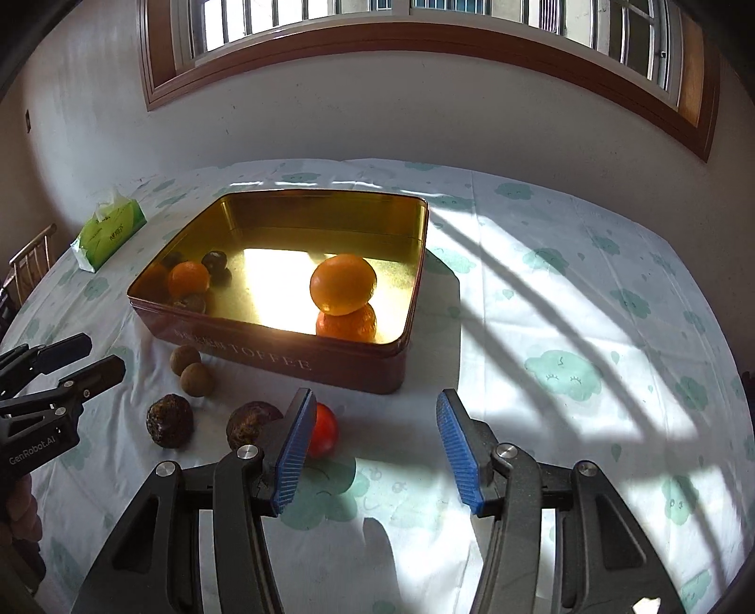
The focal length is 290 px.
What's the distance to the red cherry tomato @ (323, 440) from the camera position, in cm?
14.1 centimeters
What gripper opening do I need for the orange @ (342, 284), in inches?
1.6 inches
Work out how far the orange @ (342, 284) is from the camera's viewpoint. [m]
0.163 meters
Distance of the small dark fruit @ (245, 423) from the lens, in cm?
13.9 centimeters
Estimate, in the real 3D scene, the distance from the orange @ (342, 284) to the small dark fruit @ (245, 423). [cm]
9.5 centimeters
